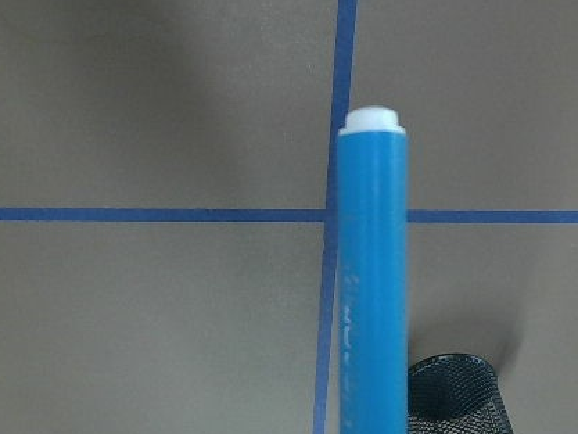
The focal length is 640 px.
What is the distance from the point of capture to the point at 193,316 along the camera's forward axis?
463mm

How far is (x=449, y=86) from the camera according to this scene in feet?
1.183

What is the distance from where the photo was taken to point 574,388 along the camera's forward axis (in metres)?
0.519

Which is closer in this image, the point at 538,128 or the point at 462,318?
the point at 538,128

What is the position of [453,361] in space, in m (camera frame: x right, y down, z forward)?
(0.128, 0.112, 0.489)

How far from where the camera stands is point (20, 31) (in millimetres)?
341

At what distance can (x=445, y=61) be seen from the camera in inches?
13.86

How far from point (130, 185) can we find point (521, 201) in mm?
247

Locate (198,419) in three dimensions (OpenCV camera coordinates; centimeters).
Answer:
(-7.5, 16.9, 53.3)

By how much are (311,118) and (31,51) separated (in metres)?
0.154

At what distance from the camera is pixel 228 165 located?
389 mm

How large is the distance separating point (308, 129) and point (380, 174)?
264mm

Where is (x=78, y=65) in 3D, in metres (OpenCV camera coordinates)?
(-0.113, -0.081, 0.352)

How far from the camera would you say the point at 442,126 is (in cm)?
37.5

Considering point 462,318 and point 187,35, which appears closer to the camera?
point 187,35

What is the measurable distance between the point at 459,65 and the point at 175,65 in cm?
15.6

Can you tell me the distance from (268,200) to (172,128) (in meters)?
0.074

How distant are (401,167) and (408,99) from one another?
26.0 cm

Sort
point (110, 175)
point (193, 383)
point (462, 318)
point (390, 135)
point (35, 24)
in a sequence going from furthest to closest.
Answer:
1. point (193, 383)
2. point (462, 318)
3. point (110, 175)
4. point (35, 24)
5. point (390, 135)

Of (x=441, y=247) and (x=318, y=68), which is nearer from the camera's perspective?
(x=318, y=68)

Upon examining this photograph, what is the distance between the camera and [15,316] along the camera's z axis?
1.511 ft

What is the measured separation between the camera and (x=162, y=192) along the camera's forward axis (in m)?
0.400

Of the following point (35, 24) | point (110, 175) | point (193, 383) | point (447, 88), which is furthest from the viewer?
point (193, 383)
